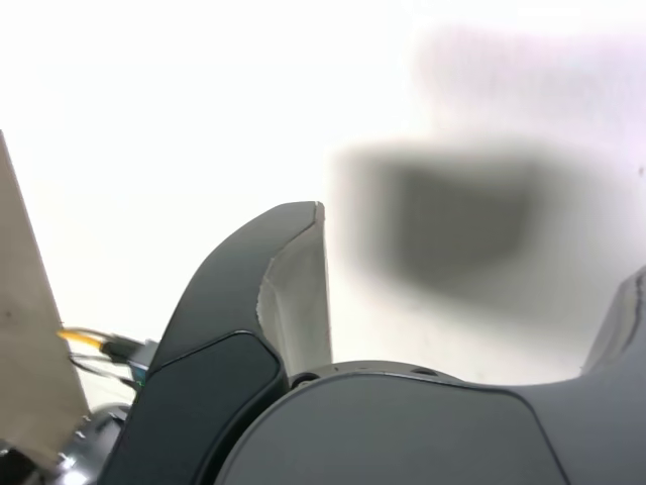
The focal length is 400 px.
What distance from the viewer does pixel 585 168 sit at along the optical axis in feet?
0.659

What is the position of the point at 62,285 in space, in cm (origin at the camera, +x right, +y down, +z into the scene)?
(-24.9, 4.1, 37.7)

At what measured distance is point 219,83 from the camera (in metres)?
0.233

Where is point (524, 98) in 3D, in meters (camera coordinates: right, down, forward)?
(0.101, -0.071, 0.193)

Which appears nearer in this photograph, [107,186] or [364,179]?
[364,179]

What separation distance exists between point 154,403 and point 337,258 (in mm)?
212

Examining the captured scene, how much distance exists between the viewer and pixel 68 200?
0.317 metres

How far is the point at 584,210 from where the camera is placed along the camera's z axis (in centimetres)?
21.2

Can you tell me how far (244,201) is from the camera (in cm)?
27.0

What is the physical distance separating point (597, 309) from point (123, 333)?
0.398m

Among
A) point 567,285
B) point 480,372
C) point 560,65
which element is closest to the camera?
point 560,65

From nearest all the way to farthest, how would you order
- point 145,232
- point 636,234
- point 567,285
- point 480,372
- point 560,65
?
point 560,65
point 636,234
point 567,285
point 480,372
point 145,232

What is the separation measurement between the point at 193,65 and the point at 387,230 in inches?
6.07

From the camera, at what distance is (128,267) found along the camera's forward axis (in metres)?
0.337

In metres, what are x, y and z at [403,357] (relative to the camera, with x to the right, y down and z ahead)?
(0.064, 0.088, 0.302)

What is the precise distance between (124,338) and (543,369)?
0.369 meters

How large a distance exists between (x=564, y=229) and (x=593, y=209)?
1.7 cm

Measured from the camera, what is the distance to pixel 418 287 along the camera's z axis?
267 mm

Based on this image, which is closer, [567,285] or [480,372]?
[567,285]

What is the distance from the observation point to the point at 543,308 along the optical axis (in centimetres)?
24.9

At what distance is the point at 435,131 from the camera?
21.4 cm

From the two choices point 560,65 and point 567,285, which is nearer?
point 560,65

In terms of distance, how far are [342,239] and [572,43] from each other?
15.9cm
